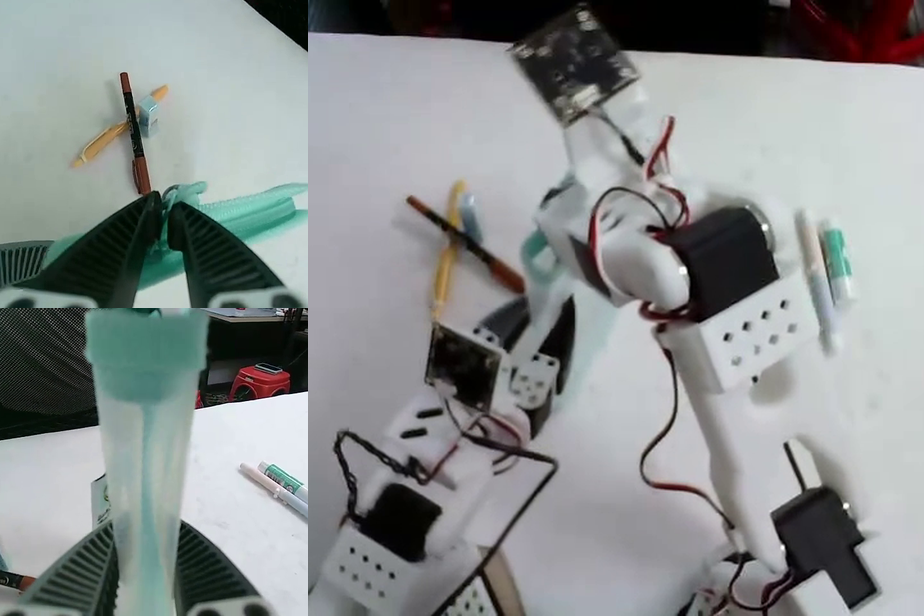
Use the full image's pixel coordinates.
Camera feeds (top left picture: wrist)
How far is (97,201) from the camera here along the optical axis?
32.3cm

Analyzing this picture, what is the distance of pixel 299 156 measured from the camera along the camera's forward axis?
346mm

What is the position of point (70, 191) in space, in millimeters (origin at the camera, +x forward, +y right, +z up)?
(325, -81, -37)

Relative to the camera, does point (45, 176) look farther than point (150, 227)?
Yes

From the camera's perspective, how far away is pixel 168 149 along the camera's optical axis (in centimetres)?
34.1

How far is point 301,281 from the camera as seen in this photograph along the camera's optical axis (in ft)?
1.024

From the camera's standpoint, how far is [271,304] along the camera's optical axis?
0.236ft

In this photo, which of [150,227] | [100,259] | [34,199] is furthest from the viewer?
[34,199]

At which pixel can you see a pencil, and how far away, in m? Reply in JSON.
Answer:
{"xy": [132, 130], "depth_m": 0.322}

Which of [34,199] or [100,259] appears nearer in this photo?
[100,259]

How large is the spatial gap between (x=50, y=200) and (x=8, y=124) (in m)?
0.090

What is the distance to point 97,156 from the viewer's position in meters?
0.335

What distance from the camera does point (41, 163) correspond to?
13.02 inches

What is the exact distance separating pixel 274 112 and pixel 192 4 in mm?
164

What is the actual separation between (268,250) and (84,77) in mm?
264

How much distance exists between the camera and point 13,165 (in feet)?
1.078

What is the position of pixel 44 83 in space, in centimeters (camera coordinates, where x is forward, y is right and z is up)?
(35.4, -11.5, 7.5)

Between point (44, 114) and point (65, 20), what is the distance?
11.5 cm
